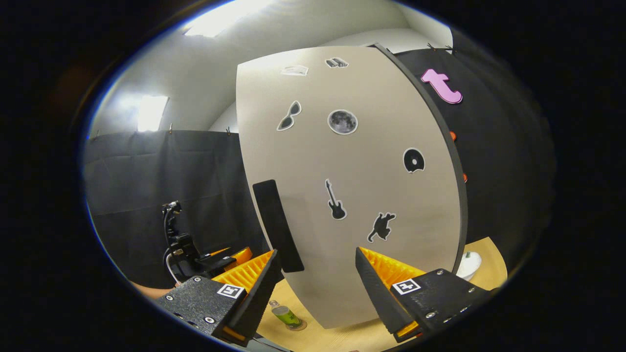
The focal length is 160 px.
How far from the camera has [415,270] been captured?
7.7cm

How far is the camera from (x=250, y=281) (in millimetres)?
81

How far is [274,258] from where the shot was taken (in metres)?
0.12

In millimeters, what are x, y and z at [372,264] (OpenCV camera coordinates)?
(48, 79, 105)

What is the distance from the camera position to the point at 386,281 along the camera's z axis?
0.08m

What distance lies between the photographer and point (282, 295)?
0.32 metres

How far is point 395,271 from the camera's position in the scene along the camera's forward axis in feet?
0.28

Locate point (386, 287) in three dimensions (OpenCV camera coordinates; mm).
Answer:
(45, 76, 68)

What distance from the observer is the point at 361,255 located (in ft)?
0.40

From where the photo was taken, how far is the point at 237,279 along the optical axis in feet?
0.26

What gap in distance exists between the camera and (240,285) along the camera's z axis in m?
0.07
